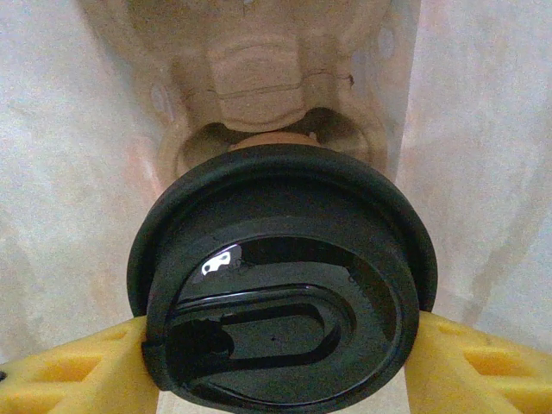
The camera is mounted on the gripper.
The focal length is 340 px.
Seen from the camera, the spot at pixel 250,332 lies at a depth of 87 millimetres.
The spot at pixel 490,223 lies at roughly 227 millimetres from the camera.
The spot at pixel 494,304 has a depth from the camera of 265 millimetres.
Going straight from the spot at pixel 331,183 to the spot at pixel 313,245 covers 19 millimetres.
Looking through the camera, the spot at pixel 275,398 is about 96 millimetres away.
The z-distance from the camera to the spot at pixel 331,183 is 88 millimetres.
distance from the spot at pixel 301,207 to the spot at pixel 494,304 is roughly 261 millimetres
